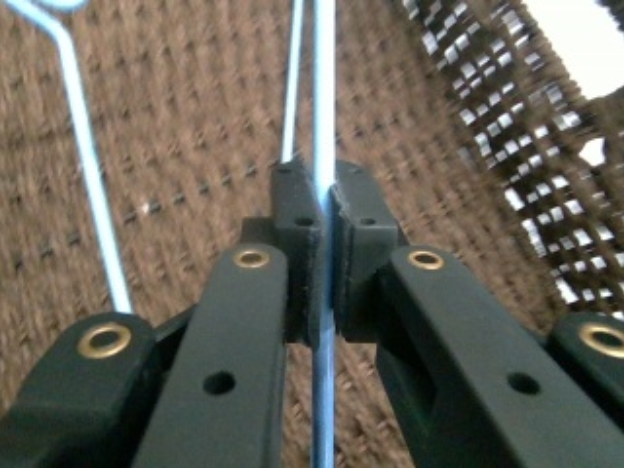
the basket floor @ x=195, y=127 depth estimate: 7.6 inches
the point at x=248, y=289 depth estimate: 2.8 inches
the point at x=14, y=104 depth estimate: 6.7 inches
